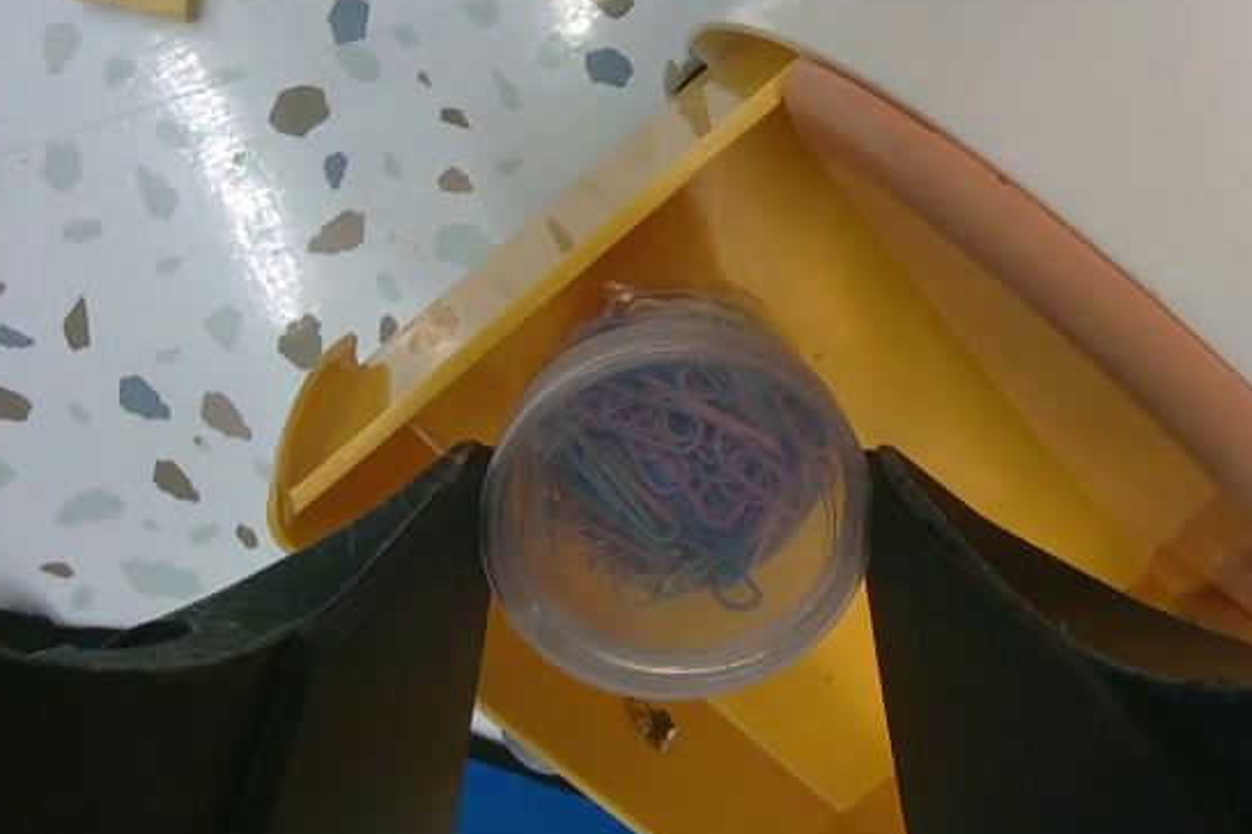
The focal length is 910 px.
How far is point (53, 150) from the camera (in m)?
0.27
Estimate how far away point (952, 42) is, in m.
0.12
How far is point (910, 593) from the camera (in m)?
0.11
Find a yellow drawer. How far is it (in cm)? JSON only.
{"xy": [1016, 476], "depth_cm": 25.8}
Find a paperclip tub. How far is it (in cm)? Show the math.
Location: (676, 476)
Edges: (542, 654), (811, 370)
Apparent span = sqrt((811 - 542)**2 + (654 - 370)**2) = 391 px
True span ~ 5.7 cm
Distance = focal length * true span / apparent span = 910 * 5.7 / 391 = 13.3 cm
